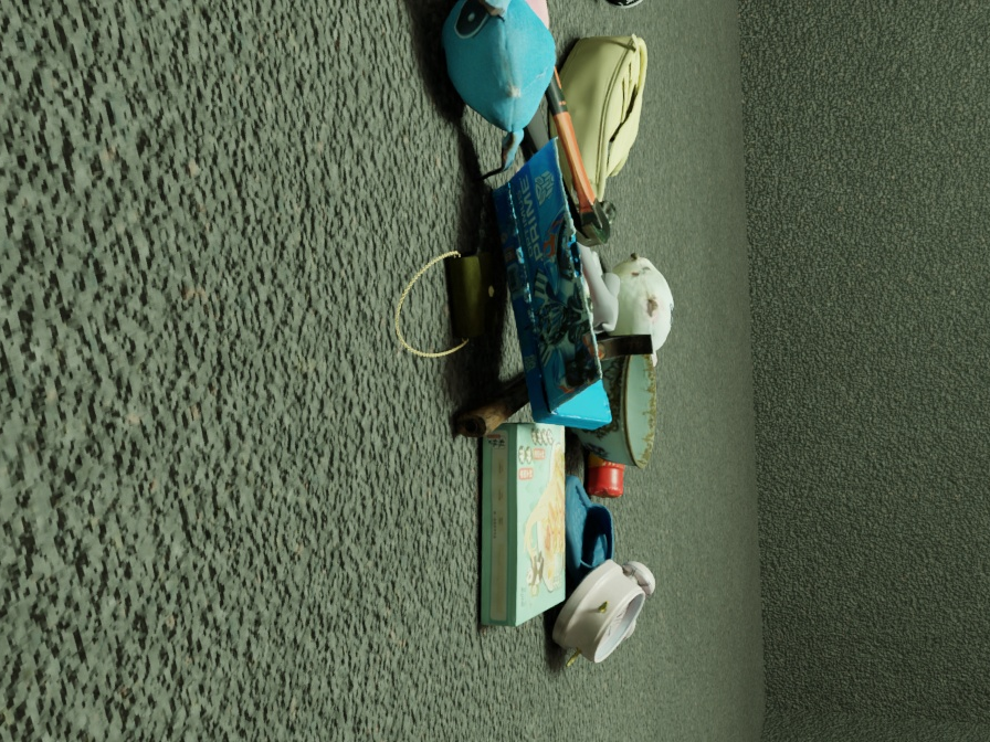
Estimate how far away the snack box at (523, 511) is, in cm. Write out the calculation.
Endpoints: (521, 422), (521, 624)
Physical size ≈ 20.4 cm
Size in the image = 624 - 422 = 202 px
Focal length ≈ 1010 px
Depth = focal length * physical size / size in the image = 1010 * 20.4 / 202 = 102.0 cm
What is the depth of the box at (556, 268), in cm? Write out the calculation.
Endpoints: (526, 161), (578, 429)
Physical size ≈ 25.8 cm
Size in the image = sqrt((578 - 526)^2 + (429 - 161)^2) = 273 px
Depth = focal length * physical size / size in the image = 1010 * 25.8 / 273 = 95.5 cm
